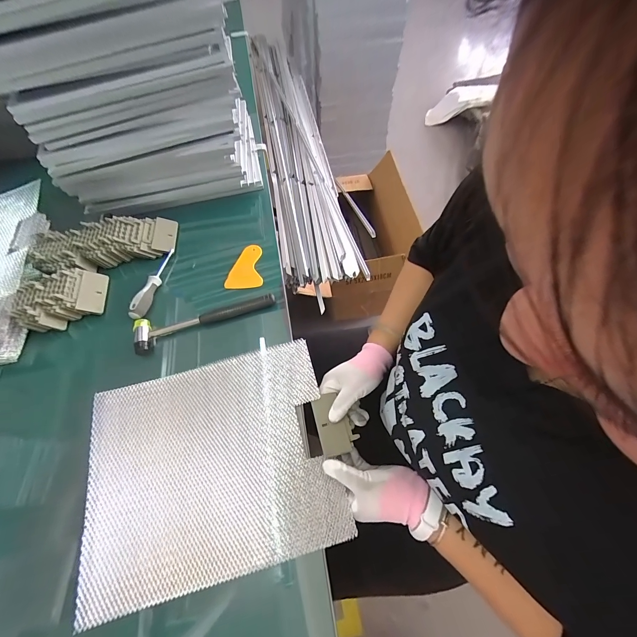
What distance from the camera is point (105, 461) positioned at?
402 mm

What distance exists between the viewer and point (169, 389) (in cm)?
45.2

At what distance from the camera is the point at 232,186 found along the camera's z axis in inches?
24.74

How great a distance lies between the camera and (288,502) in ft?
1.244

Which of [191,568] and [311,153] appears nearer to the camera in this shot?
[191,568]

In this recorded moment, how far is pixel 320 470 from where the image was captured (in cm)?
39.9

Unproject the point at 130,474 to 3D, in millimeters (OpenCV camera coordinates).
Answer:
(-257, 214, 398)

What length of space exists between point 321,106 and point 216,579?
1.530 metres

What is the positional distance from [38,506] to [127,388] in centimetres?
30.5

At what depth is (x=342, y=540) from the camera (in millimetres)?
360

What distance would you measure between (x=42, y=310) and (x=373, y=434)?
624 millimetres

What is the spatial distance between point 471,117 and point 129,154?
1996 millimetres

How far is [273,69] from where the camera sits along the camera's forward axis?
3.571 feet

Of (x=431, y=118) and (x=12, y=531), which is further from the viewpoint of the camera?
(x=431, y=118)

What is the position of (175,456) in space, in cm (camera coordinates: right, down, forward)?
(-20.2, 19.5, 41.0)

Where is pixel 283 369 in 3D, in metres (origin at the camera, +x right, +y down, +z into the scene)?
(-0.055, 0.081, 0.461)

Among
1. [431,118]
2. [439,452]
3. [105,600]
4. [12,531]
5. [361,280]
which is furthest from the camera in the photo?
[431,118]

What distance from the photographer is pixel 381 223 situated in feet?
3.989

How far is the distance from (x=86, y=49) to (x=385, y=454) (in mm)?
782

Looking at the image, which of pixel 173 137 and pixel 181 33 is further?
pixel 173 137

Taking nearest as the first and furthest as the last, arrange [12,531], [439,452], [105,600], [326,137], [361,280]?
[439,452]
[105,600]
[12,531]
[361,280]
[326,137]

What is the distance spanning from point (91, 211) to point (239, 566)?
69.9 cm

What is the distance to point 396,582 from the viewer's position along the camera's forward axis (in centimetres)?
50.9
